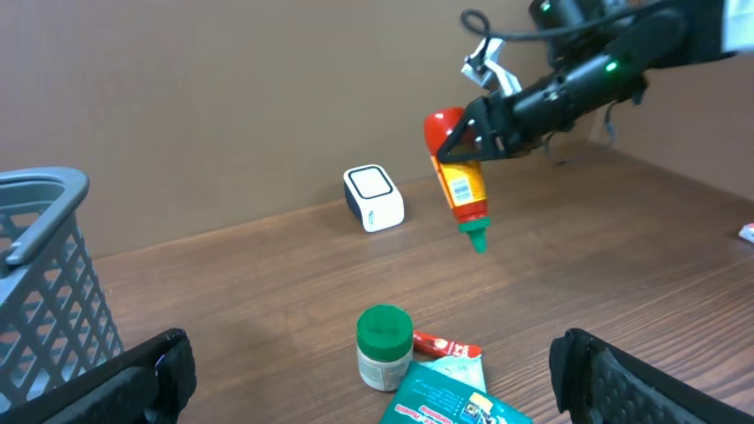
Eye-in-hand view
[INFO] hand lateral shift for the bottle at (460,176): right by 10 centimeters
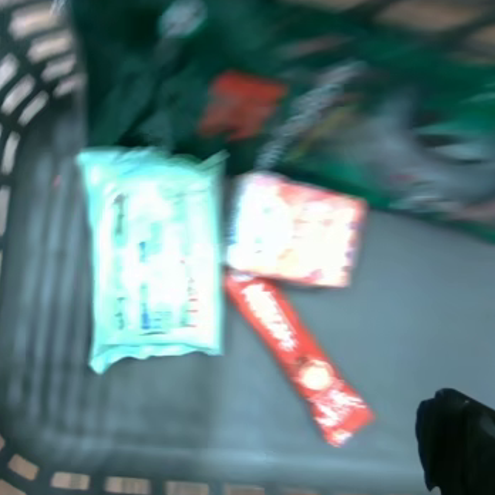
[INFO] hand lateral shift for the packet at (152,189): left by 3 centimeters
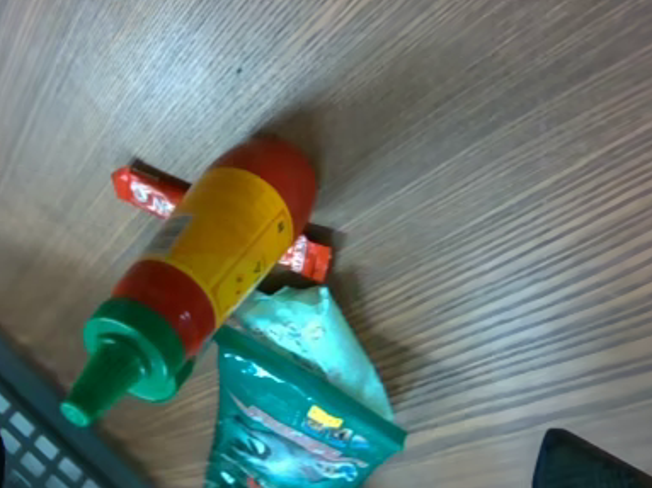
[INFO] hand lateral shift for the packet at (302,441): right by 2 centimeters
